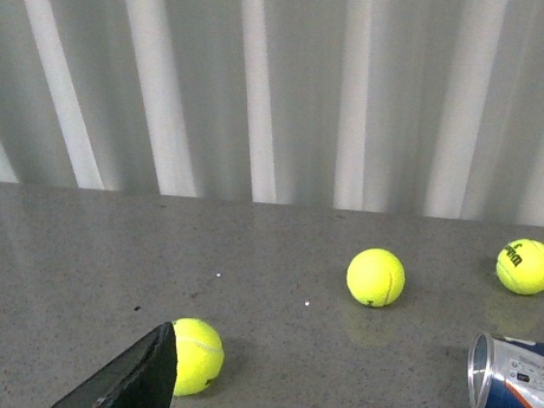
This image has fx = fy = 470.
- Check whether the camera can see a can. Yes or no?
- Yes.
